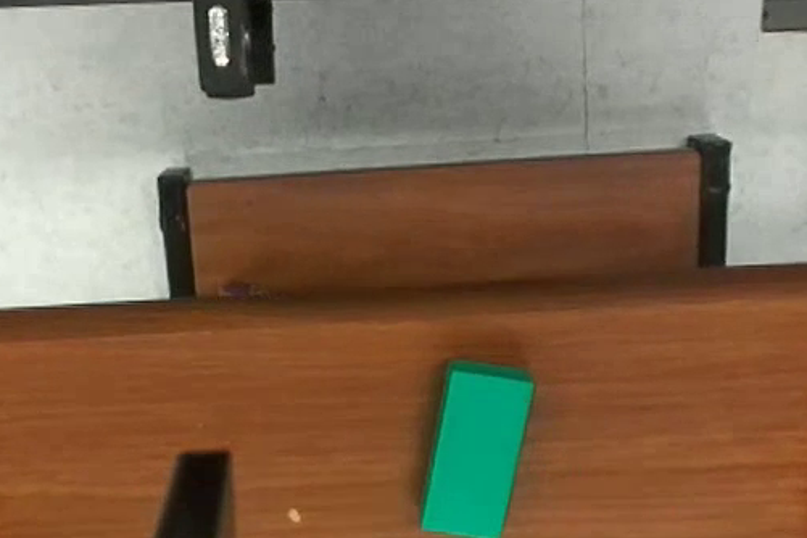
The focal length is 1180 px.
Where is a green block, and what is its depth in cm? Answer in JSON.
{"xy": [485, 401], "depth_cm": 41.5}
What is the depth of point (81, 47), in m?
1.11
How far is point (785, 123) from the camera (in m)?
1.11
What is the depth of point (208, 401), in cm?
43.0
